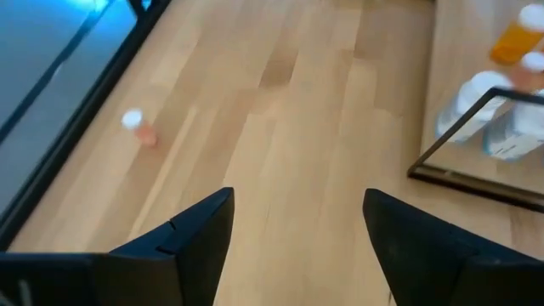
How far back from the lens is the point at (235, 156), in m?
about 0.404 meters
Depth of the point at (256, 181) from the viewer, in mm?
about 385 millimeters
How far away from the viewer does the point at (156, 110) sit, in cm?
about 44.6 centimeters
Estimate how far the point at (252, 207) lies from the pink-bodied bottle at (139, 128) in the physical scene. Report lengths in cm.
about 18.8 centimeters
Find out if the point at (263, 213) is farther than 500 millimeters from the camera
no
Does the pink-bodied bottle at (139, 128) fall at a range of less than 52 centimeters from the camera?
yes
